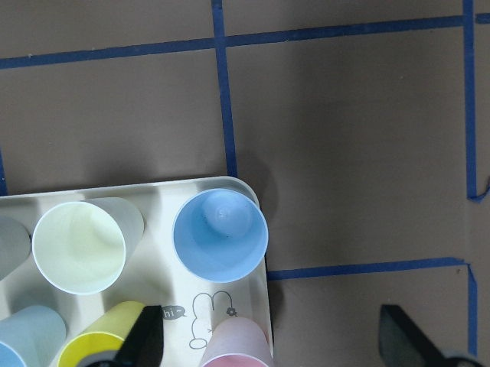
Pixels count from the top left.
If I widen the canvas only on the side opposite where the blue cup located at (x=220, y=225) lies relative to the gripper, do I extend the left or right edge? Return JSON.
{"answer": "right"}
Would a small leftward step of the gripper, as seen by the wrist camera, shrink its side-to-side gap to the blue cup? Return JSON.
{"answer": "yes"}
